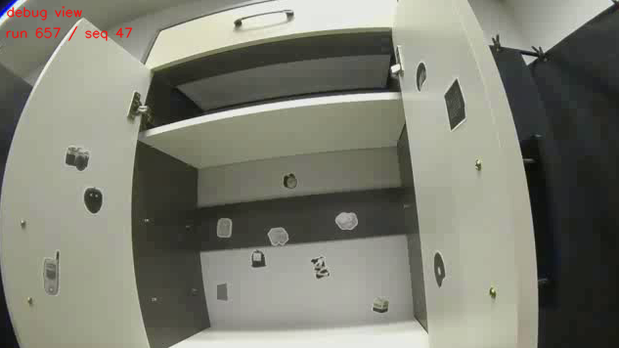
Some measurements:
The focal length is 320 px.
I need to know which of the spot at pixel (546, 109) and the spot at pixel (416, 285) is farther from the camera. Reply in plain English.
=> It's the spot at pixel (546, 109).
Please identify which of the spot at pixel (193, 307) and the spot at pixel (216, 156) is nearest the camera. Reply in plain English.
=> Should be the spot at pixel (193, 307).
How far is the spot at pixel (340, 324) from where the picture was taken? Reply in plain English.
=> Estimated at 66.8cm.
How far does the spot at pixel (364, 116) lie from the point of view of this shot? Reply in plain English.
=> Roughly 63.4cm.
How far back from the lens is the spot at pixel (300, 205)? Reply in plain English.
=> Its depth is about 80.0cm.
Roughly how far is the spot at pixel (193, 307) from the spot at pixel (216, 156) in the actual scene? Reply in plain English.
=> roughly 42.9cm
